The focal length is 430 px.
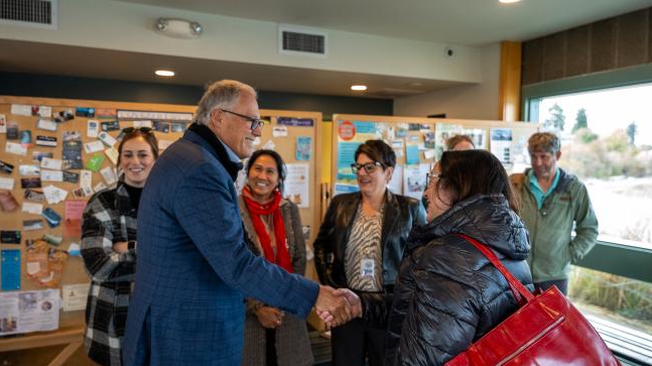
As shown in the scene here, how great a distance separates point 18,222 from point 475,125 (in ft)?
11.0

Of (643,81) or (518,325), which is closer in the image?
(518,325)

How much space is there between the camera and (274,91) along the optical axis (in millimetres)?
5468

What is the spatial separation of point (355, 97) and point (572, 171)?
291 cm

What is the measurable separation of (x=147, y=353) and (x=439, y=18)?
3.32 meters

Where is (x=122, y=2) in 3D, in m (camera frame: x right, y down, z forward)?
(-1.54, -1.36, 3.28)

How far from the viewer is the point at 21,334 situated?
2.59 metres

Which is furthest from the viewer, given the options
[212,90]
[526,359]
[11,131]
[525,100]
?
[525,100]

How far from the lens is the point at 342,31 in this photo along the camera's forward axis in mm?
4012

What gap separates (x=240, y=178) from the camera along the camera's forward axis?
2802 mm

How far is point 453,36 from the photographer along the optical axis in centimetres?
417

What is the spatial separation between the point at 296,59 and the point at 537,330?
10.8 ft

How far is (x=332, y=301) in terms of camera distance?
1477 millimetres

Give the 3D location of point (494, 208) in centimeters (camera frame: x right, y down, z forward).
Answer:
(44, 7, 115)

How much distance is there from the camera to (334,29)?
3.97 m

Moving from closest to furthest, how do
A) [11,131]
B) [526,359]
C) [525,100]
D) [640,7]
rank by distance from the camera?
[526,359], [11,131], [640,7], [525,100]

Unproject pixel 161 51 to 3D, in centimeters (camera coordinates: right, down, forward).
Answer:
(-131, -105, 346)

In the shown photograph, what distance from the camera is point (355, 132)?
124 inches

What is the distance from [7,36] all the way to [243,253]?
2898mm

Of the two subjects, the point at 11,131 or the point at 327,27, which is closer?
the point at 11,131

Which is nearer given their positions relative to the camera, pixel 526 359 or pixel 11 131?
pixel 526 359

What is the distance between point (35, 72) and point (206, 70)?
1896 millimetres

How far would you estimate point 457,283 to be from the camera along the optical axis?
1055 mm
